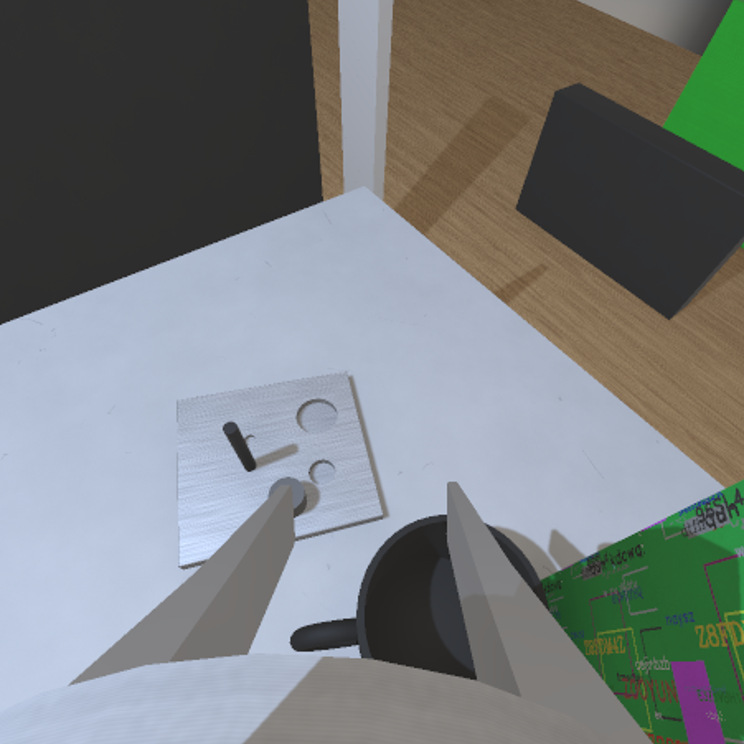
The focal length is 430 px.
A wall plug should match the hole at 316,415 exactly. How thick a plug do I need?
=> 3 centimetres
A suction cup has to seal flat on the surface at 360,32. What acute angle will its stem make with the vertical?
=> 90 deg
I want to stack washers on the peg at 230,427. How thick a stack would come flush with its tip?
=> 6 centimetres
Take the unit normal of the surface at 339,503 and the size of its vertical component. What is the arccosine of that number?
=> 0 deg
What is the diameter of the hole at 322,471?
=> 2 centimetres
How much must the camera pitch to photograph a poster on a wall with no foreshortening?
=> 55 deg
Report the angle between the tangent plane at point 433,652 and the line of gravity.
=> 90 deg
